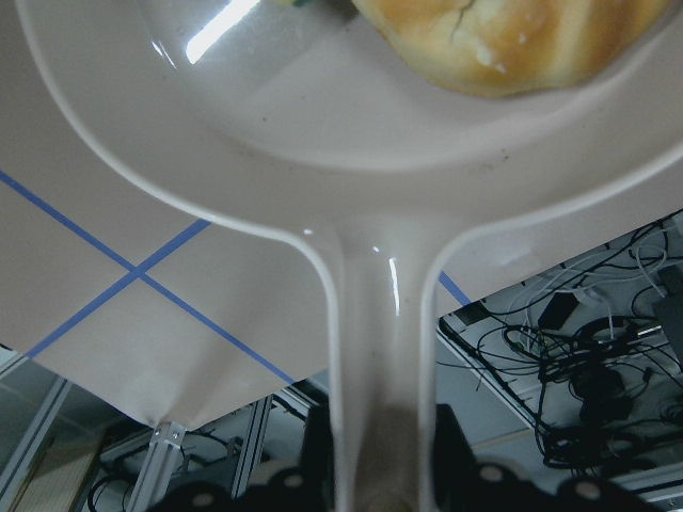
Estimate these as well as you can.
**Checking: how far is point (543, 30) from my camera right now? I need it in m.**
0.16

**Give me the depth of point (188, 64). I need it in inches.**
7

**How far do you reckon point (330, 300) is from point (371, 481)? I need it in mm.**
52

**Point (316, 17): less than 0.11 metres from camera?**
no

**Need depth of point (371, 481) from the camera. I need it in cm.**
14

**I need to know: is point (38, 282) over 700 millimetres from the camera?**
no

